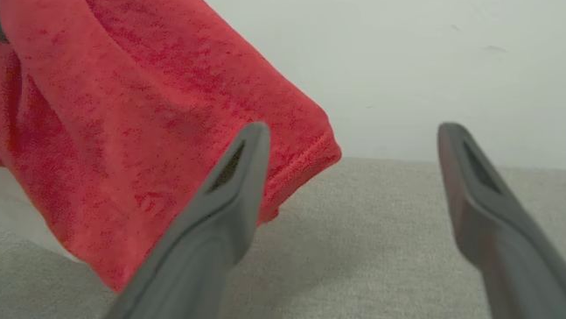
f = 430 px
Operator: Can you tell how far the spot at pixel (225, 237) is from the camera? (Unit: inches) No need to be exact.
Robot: about 3 inches
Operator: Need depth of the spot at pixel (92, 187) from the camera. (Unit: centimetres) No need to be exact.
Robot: about 20 centimetres
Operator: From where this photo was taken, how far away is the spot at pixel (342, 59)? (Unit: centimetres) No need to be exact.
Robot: about 57 centimetres
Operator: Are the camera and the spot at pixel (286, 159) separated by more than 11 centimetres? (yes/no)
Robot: yes
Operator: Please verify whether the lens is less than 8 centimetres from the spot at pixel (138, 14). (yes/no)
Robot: no
